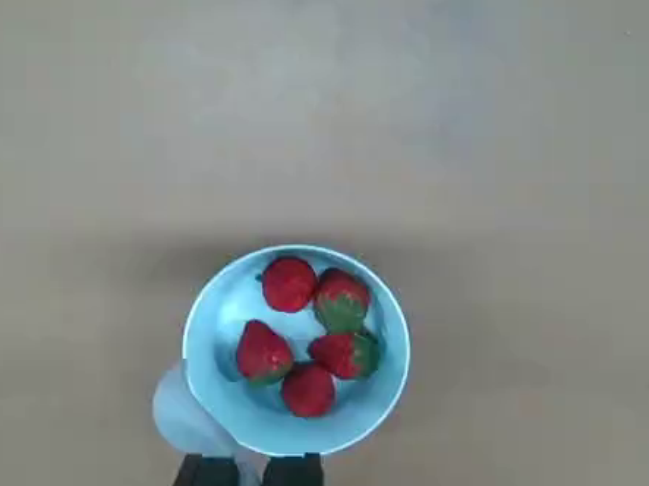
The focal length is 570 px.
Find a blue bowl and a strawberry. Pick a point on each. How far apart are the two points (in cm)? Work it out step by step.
Blue bowl: at (252, 413), depth: about 33.0 cm
Strawberry: at (308, 391), depth: about 32.0 cm
Offset across the image: about 3.5 cm
Depth offset = 33.0 - 32.0 = 1.0 cm
Distance = sqrt(offset across the image^2 + depth offset^2) = sqrt(3.5^2 + 1.0^2) = 3.6 cm
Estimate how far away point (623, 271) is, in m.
0.34
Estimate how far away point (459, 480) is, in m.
0.37
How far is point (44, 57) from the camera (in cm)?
30.4
